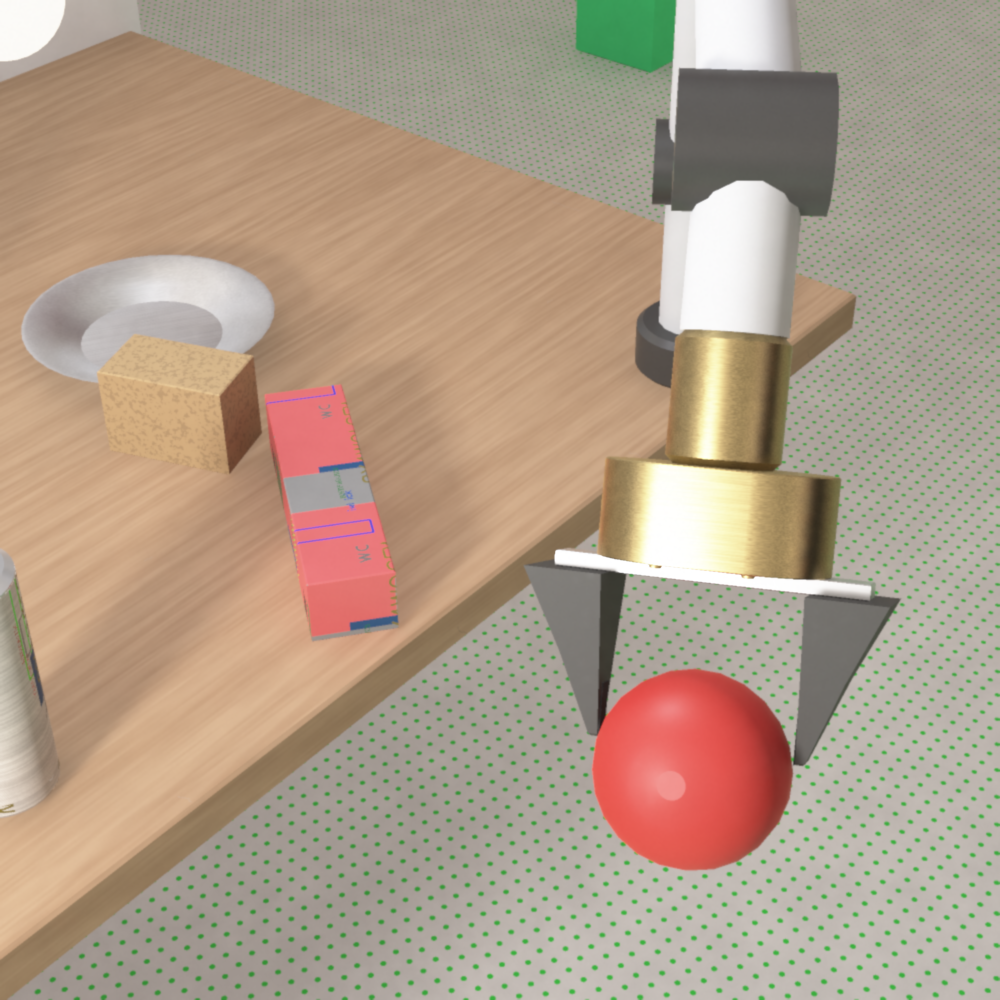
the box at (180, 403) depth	1.0 meters
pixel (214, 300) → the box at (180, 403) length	0.2 meters
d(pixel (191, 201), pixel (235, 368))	0.3 meters
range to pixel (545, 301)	1.2 meters
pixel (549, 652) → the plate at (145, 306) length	0.8 meters
